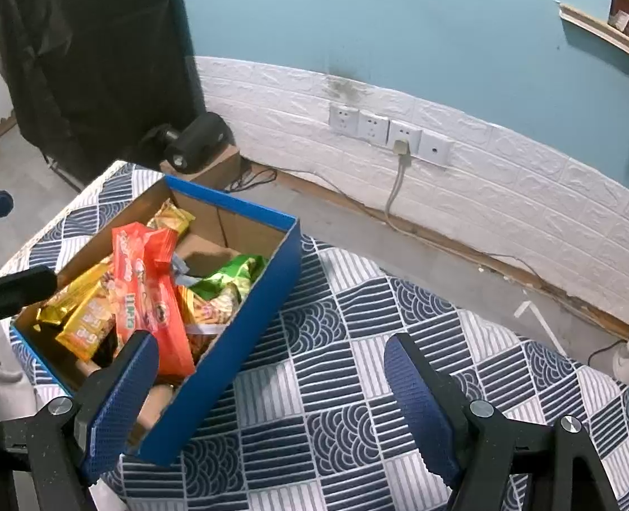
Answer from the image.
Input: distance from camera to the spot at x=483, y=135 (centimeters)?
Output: 69.6cm or so.
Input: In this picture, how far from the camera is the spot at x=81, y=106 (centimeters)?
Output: Looks like 71.7cm.
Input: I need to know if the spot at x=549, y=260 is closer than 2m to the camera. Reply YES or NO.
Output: YES
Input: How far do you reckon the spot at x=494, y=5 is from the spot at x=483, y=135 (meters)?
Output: approx 0.302m
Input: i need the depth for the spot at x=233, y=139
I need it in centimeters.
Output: Approximately 114.8cm.
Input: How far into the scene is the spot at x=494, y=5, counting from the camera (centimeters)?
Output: 47.4cm.
